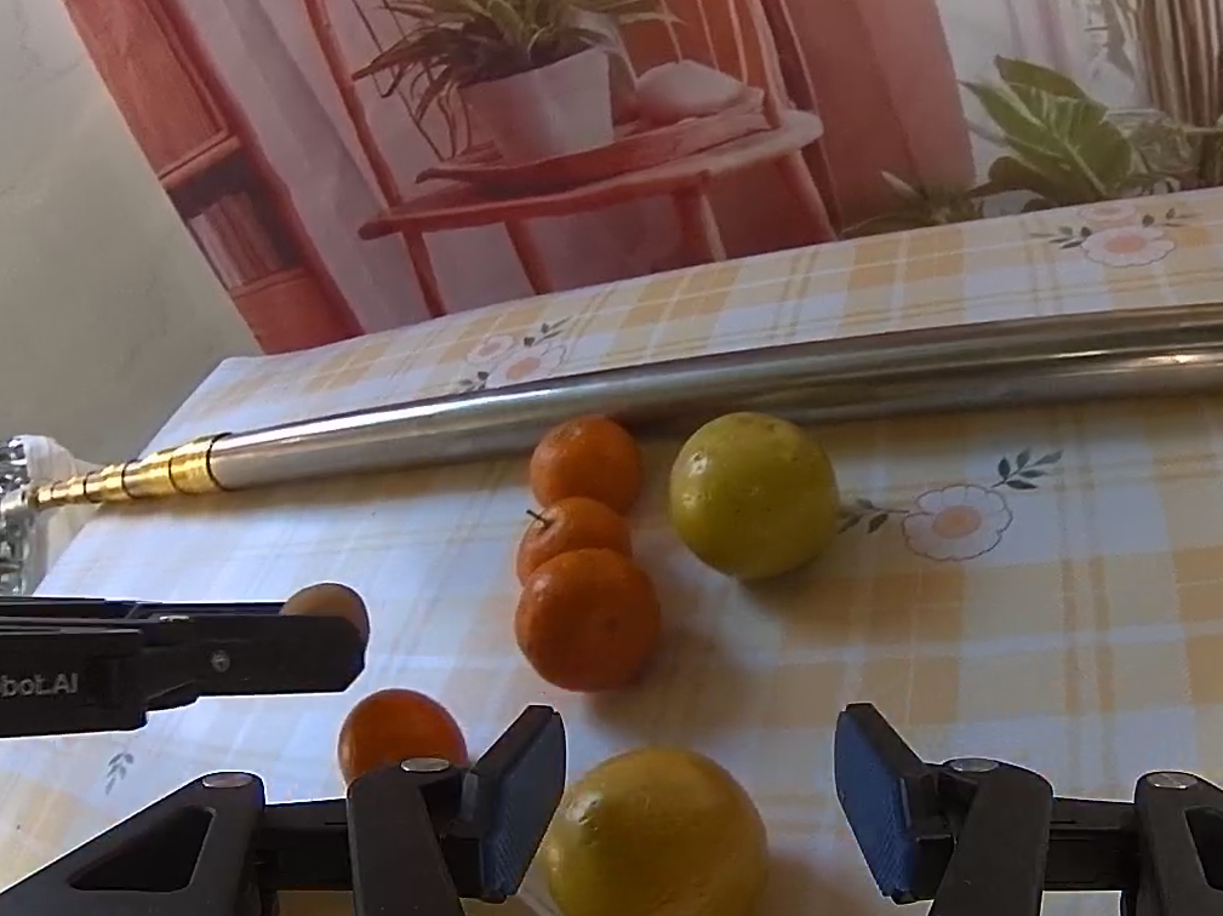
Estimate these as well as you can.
A gripper starting at the camera moves straight at a fixed speed. Which of the large yellow fruit @ [655, 848] or the lemon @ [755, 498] takes less time to reach?
A. the large yellow fruit B. the lemon
A.
With a depth crop keeping only points closer than some threshold, which of the large yellow fruit @ [655, 848] or the lemon could be kept while the other is removed?
A. the lemon B. the large yellow fruit
B.
